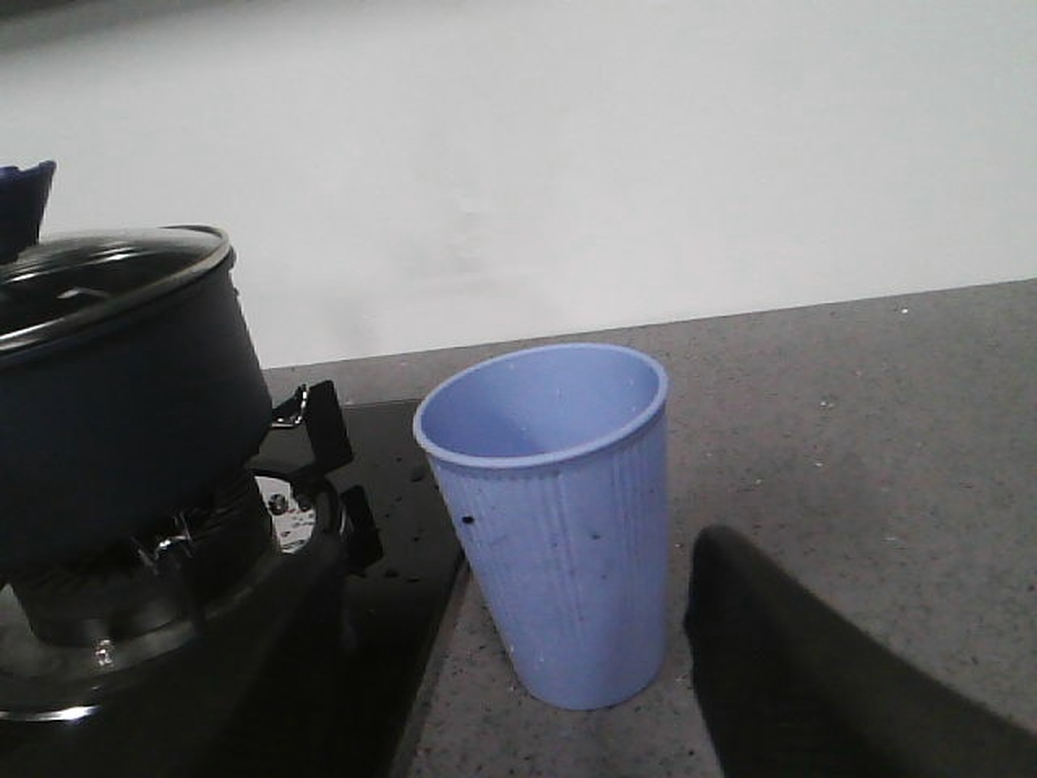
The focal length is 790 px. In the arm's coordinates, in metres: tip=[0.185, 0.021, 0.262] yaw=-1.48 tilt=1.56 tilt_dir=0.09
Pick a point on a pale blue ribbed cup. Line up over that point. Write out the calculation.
Pale blue ribbed cup: pixel (558, 521)
Spot straight below the gripper: below the image
Error right in the image ≈ -0.002 m
Error up in the image ≈ 0.099 m
Image right, in the arm's axes = (cos(yaw), sin(yaw)) = (cos(-1.48), sin(-1.48)) = (0.091, -0.996)
Image up, in the arm's axes = (-sin(yaw), cos(yaw)) = (0.996, 0.091)
Move = error right × image right + error up × image up = -0.002 × (0.091, -0.996) + 0.099 × (0.996, 0.091) = (0.098, 0.011) m
Target = tip + move = (0.185, 0.021) + (0.098, 0.011) = (0.283, 0.032) m
Distance to move = √(0.098² + 0.011²) = 0.099 m
Lined up before the move (within 0.02 m)? 0.099 ≥ 0.02, so no
